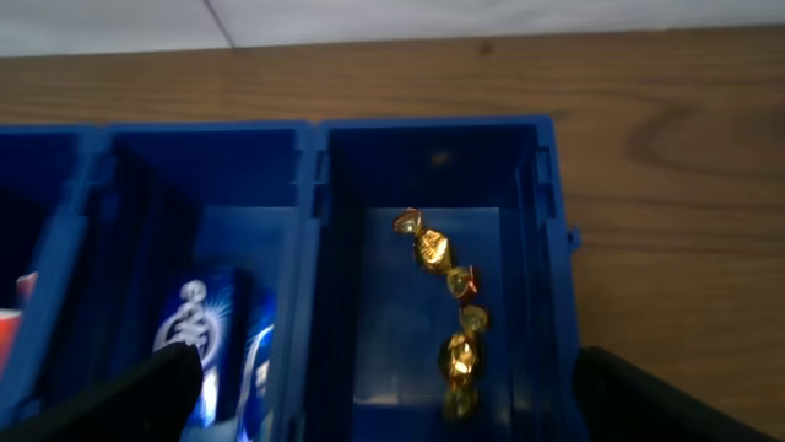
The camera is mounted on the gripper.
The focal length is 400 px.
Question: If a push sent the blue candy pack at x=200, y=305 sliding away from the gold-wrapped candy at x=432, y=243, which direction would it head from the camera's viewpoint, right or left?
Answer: left

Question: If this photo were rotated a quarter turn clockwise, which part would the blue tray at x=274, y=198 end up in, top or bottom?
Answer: top

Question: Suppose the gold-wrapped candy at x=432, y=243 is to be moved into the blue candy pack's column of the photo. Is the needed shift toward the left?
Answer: yes

